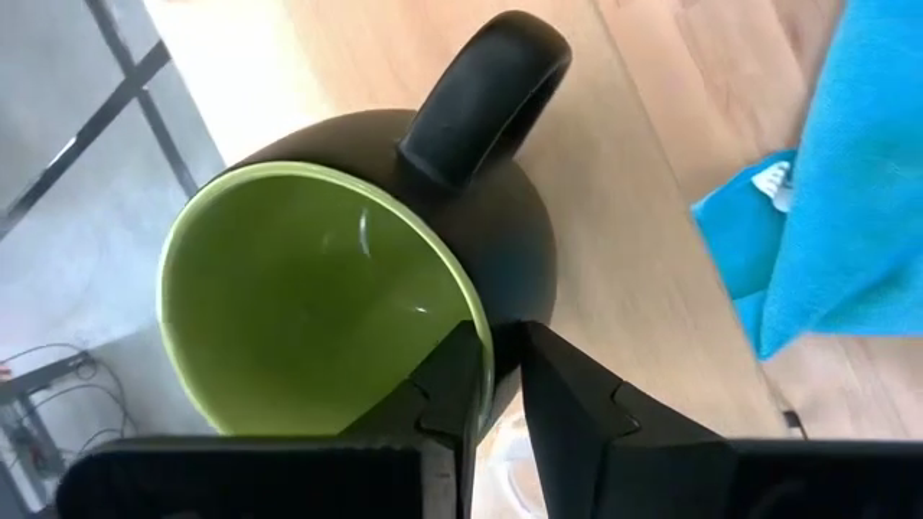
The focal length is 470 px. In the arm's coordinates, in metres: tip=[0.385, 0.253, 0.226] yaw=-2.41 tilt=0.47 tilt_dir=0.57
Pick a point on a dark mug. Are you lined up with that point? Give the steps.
Dark mug: pixel (361, 281)
Where the gripper would land: (592, 255)
Offset right in the picture ≈ -0.057 m
Offset up in the picture ≈ 0.003 m
Picture right, in the arm's axes = (cos(yaw), sin(yaw)) = (cos(-2.41), sin(-2.41)) = (-0.744, -0.668)
Picture up, in the arm's axes = (-sin(yaw), cos(yaw)) = (0.668, -0.744)
Move = offset right * picture right + offset up * picture up = -0.057 * (-0.744, -0.668) + 0.003 * (0.668, -0.744) = (0.044, 0.036) m
New position = tip + move = (0.385, 0.253) + (0.044, 0.036) = (0.429, 0.289) m
Distance to move = sqrt(0.044^2 + 0.036^2) = 0.057 m
Lined up (within 0.02 m)? 0.057 >= 0.02, so no
